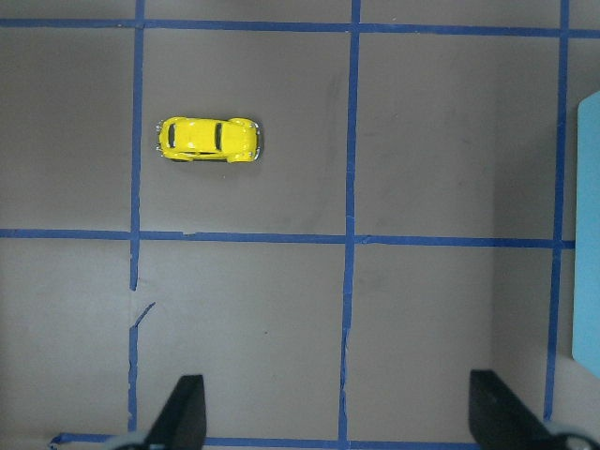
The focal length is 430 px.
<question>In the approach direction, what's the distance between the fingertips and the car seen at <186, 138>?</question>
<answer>Roughly 12.6 in.</answer>
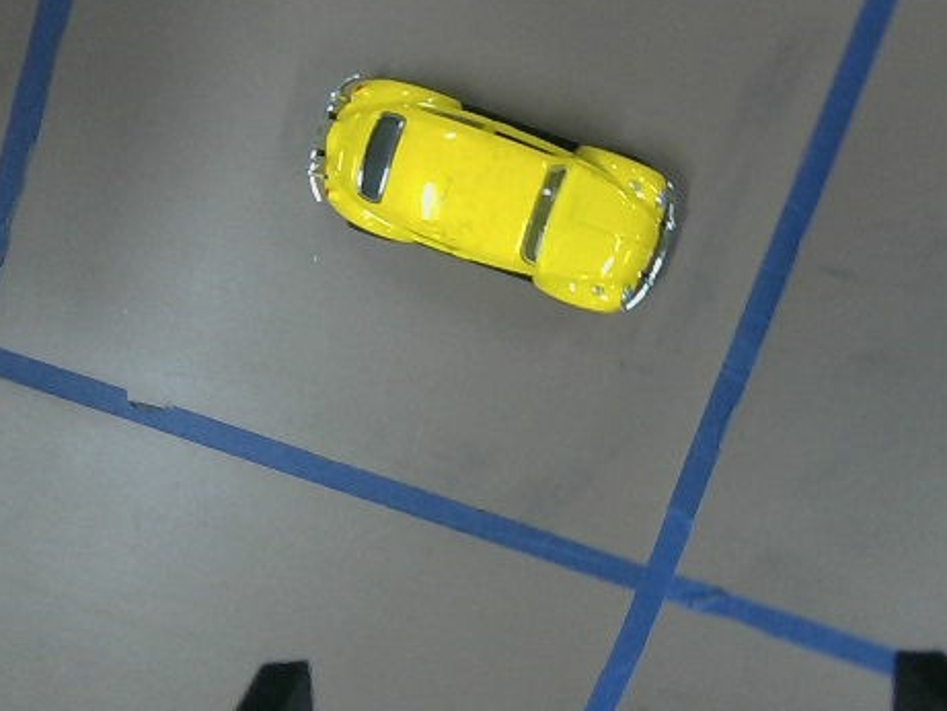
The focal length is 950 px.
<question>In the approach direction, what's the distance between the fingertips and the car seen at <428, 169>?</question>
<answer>Roughly 5.1 in.</answer>
